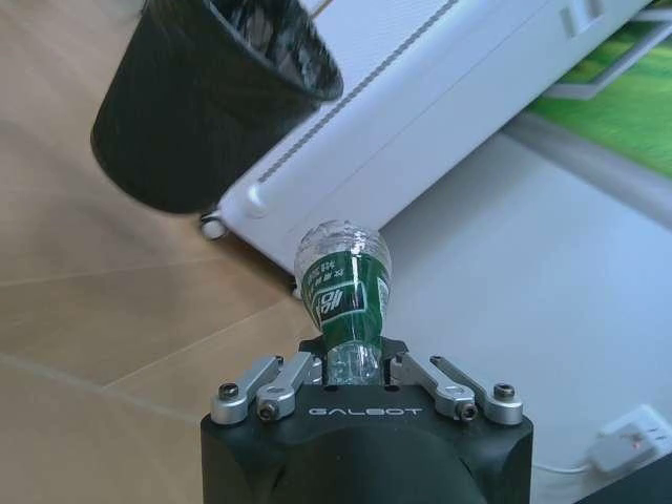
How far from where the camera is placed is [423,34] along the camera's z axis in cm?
73.9

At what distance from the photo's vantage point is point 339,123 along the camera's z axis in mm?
791

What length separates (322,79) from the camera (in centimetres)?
52.1

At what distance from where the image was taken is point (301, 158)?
0.81 meters

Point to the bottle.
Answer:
(343, 285)

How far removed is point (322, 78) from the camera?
522mm

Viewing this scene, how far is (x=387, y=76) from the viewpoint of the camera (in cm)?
76.4
